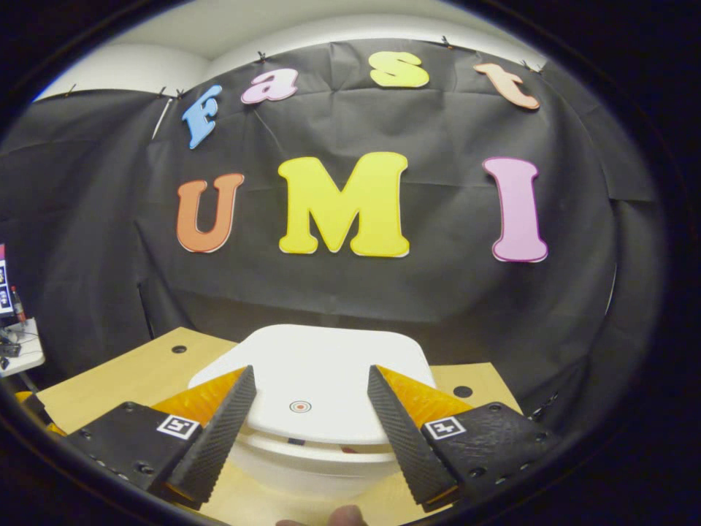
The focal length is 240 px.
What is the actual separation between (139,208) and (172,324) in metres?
0.625

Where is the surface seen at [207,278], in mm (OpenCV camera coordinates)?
(-484, 58, 685)

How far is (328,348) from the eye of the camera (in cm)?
22.6

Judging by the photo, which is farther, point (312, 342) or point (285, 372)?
point (312, 342)

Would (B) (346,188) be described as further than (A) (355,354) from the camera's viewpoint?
Yes

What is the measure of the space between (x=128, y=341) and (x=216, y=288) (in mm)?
670

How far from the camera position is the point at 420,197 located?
530 mm

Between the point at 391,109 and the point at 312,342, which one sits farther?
the point at 391,109

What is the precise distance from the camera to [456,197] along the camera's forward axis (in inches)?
19.95

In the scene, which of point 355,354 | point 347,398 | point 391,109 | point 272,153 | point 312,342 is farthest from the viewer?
point 272,153

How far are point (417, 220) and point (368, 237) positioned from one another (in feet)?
0.426

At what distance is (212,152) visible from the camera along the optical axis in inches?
25.31

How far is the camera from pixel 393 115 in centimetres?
51.7

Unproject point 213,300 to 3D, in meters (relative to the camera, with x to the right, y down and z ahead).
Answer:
(-0.463, 0.145, 0.689)

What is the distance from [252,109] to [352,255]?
68.3 centimetres

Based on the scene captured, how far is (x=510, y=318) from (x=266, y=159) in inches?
33.71

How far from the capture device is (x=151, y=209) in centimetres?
70.0

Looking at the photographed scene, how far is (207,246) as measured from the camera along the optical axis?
67.5 centimetres

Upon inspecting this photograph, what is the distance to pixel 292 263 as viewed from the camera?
0.623 metres

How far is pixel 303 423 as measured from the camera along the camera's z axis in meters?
0.111

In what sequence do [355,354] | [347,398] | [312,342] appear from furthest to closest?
[312,342]
[355,354]
[347,398]

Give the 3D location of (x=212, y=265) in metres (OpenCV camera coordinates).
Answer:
(-0.451, 0.006, 0.676)

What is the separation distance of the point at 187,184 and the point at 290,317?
680 mm
